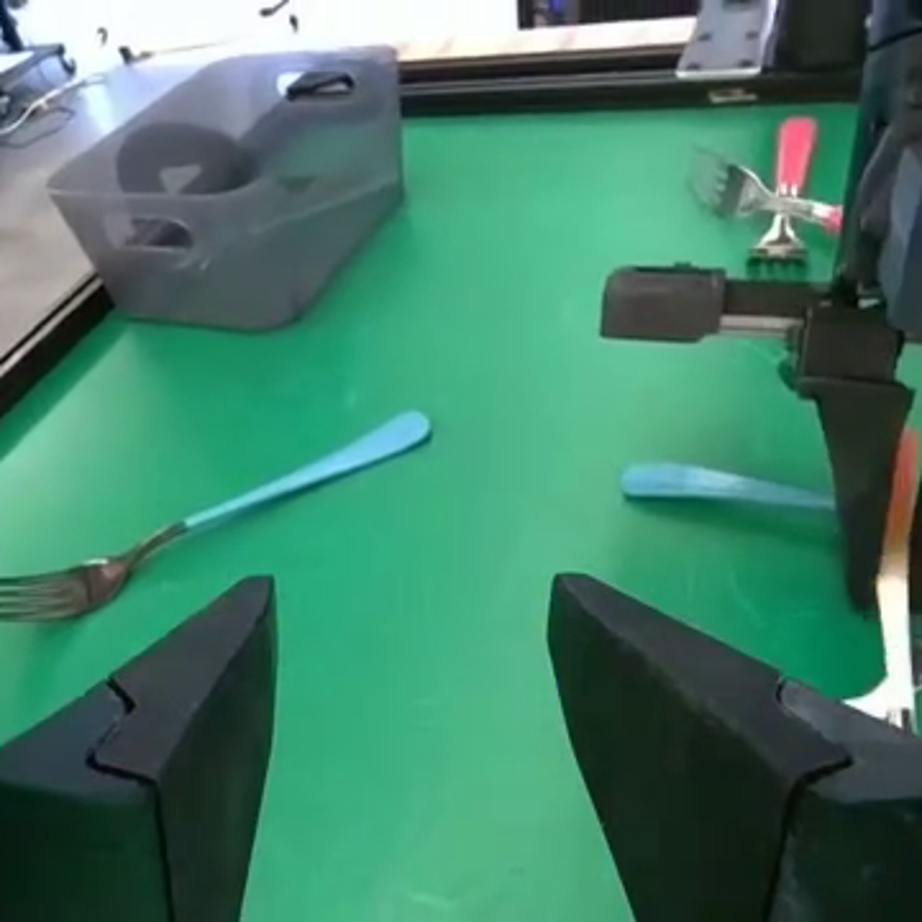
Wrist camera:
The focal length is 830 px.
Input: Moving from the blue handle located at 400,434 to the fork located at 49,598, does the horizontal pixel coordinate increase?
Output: No.
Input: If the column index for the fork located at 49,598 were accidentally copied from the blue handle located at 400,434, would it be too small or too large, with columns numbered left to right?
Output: Too large.
